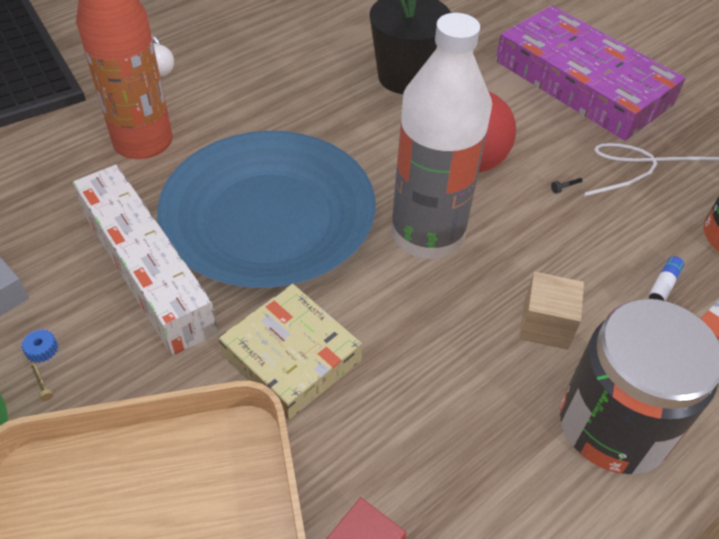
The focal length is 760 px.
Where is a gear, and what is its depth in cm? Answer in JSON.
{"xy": [39, 346], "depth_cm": 59.1}
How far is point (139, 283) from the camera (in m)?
0.590
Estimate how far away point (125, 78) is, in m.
0.670
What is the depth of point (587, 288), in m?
0.657
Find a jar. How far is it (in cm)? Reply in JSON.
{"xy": [640, 385], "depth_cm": 47.0}
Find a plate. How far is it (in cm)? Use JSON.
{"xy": [267, 208], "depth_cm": 70.0}
